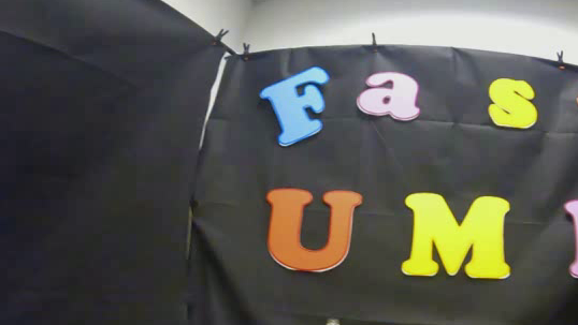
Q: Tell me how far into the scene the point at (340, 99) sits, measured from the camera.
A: roughly 124cm
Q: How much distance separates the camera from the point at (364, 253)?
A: roughly 99cm
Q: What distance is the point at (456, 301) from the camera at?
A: roughly 83cm
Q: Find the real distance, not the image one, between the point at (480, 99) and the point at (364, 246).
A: roughly 72cm
